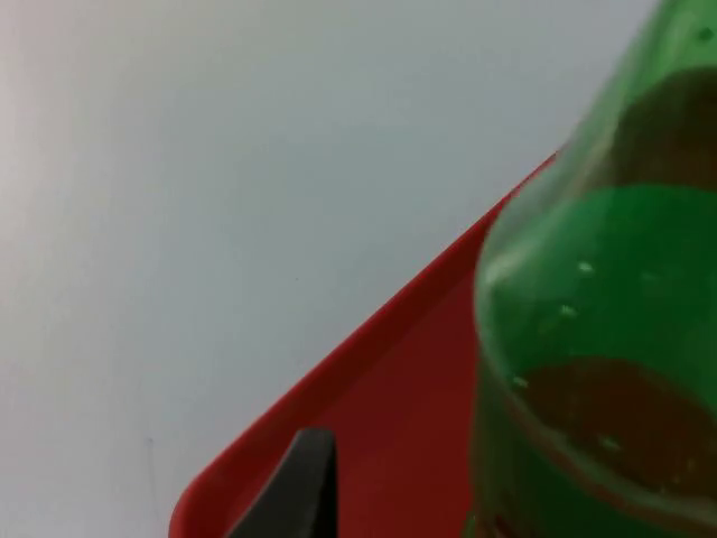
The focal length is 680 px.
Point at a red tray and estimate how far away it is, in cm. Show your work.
Location: (392, 391)
Edge pixels: (329, 354), (467, 508)
Span in pixels = √((467 − 329)² + (508 − 354)²) = 207 px
Physical span ≈ 7.7 cm
Distance from the camera = focal length × physical span / span in pixels = 680 × 7.7 / 207 = 25.3 cm
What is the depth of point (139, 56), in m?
0.424
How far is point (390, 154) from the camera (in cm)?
35.7
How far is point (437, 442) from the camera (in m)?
0.261
